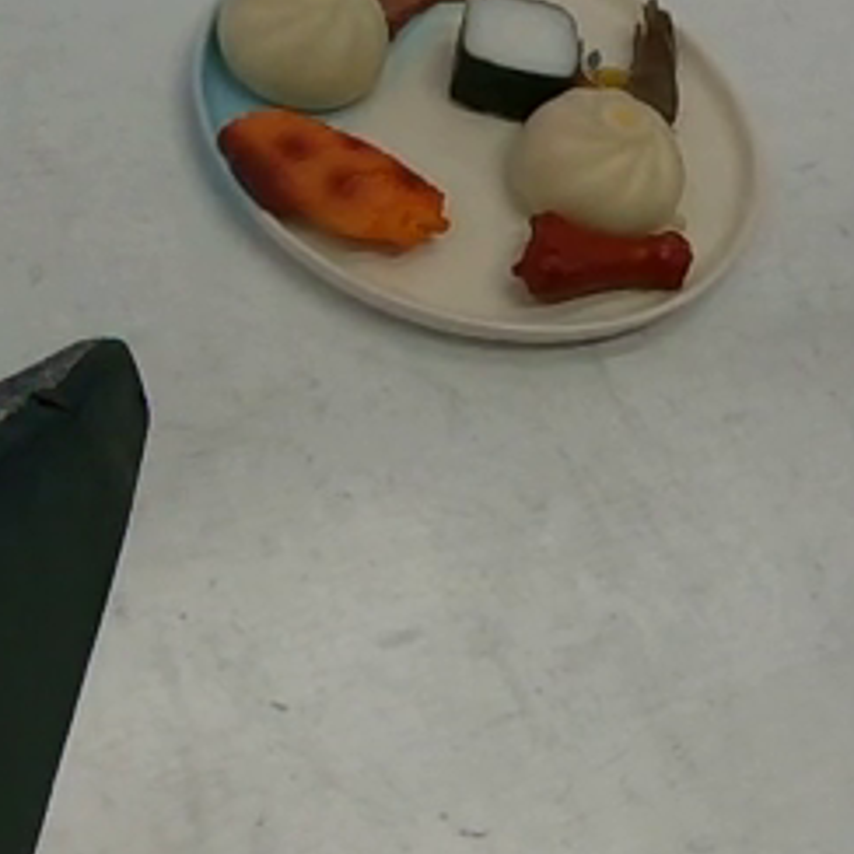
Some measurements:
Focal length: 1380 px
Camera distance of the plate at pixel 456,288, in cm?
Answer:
~44.7 centimetres
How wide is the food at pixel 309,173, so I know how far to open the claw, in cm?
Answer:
~3.1 centimetres
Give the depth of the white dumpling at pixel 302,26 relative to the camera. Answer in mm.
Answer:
~460 millimetres
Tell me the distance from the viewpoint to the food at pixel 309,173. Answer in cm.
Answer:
~43.2 centimetres
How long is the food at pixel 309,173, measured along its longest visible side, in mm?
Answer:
~78 millimetres
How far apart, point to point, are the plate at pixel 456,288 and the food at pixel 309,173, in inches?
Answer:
~2.4 inches
